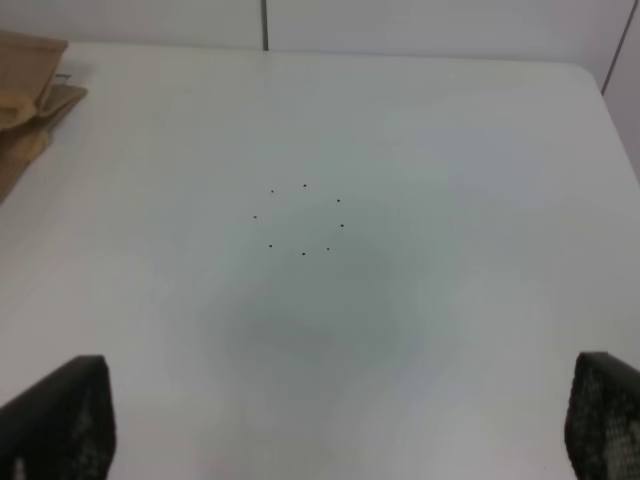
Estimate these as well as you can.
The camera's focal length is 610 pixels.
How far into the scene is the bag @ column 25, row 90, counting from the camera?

61.1 cm.

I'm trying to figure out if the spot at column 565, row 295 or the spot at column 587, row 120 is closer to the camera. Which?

The spot at column 565, row 295.

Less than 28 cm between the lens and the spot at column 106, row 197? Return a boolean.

False

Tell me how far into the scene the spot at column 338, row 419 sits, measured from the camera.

41.6 cm.

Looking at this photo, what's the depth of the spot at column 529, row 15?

72.6 cm.

